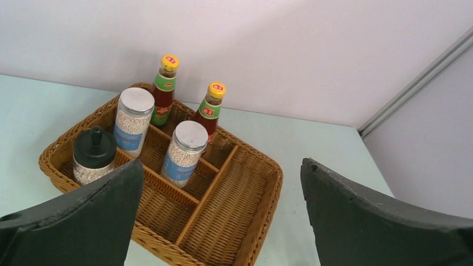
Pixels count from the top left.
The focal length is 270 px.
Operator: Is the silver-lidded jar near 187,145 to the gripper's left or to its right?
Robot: It's left for the silver-lidded jar near 187,145.
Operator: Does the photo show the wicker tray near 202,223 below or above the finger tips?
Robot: In the photo, the wicker tray near 202,223 is below the finger tips.
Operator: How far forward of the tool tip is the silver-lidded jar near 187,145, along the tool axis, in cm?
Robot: About 18.0 cm along the axis.
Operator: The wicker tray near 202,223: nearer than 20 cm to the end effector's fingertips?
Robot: no
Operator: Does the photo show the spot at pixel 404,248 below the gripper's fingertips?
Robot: Yes.
